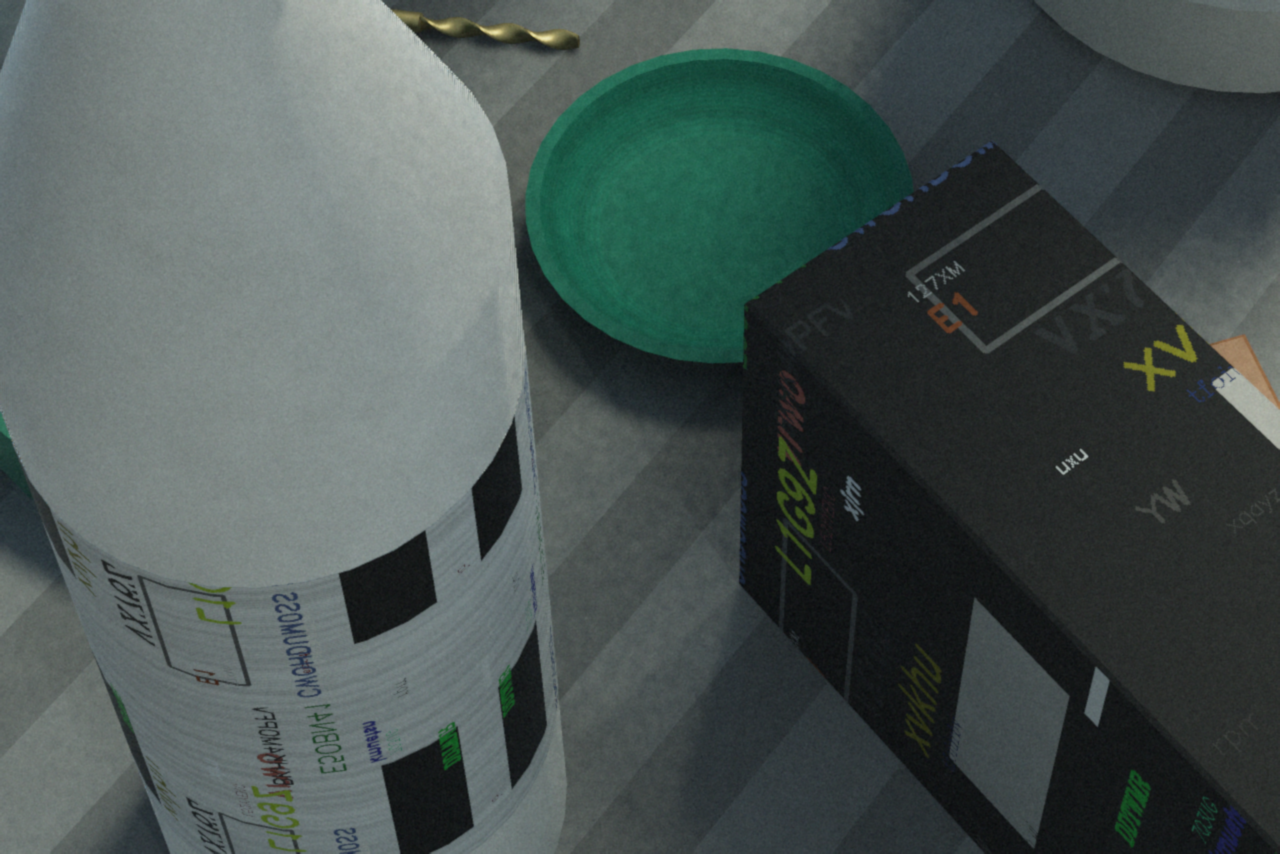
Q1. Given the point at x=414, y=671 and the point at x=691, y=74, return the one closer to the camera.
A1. The point at x=414, y=671.

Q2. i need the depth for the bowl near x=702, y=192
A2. 62.4 centimetres.

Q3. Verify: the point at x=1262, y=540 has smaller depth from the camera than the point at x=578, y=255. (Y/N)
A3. Y.

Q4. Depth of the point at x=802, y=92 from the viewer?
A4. 62.7 centimetres.

